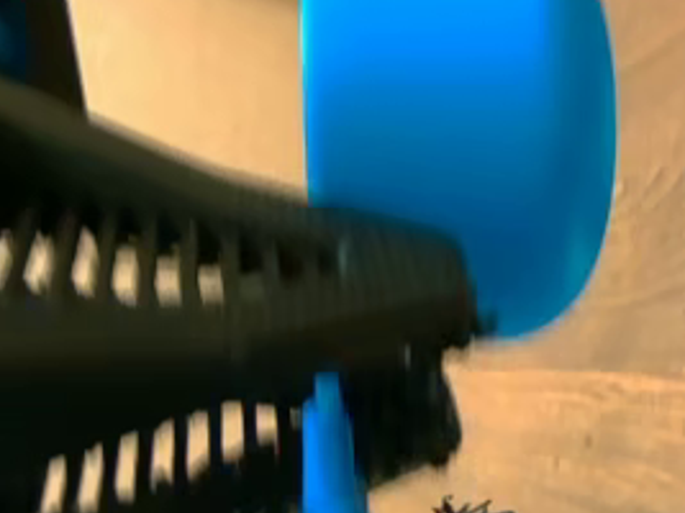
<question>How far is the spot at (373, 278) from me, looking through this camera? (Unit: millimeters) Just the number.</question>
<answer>93</answer>
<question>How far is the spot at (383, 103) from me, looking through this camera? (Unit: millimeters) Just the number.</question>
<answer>106</answer>
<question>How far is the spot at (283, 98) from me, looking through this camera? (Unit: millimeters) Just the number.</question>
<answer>900</answer>
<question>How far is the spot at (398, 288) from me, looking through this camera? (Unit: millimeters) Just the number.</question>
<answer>92</answer>
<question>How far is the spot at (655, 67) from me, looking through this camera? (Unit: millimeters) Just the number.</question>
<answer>518</answer>
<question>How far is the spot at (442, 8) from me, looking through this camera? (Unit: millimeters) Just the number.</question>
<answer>108</answer>
